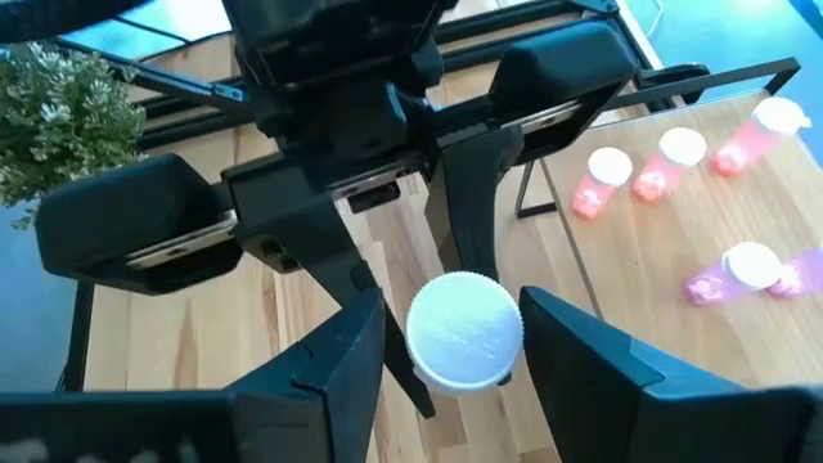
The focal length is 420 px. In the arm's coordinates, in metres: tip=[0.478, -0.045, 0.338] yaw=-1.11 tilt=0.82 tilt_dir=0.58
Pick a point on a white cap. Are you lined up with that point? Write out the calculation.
White cap: at (466, 327)
Spot straight below the gripper: (460, 302)
Offset right in the image ≈ 0.001 m
Offset up in the image ≈ -0.009 m
Image right, in the arm's axes = (cos(yaw), sin(yaw)) = (cos(-1.11), sin(-1.11)) = (0.445, -0.896)
Image up, in the arm's axes = (-sin(yaw), cos(yaw)) = (0.896, 0.445)
Move = offset right × image right + offset up × image up = 0.001 × (0.445, -0.896) + (-0.009) × (0.896, 0.445) = (-0.008, -0.005) m
New position = tip + move = (0.478, -0.045) + (-0.008, -0.005) = (0.470, -0.050) m
Distance to move = √((-0.008)² + (-0.005)²) = 0.009 m
Lined up (within 0.02 m)? 0.009 < 0.02, so yes
